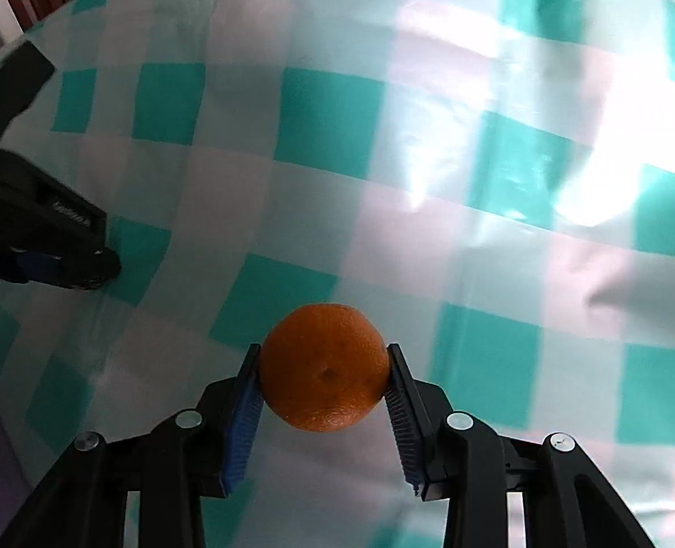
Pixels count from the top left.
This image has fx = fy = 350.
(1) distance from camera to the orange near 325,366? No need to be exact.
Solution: approx. 10 cm
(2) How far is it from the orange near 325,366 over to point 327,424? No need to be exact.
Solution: approx. 2 cm
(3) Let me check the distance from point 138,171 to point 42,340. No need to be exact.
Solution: approx. 14 cm
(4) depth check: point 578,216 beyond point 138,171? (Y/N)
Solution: N
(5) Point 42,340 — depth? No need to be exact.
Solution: approx. 18 cm
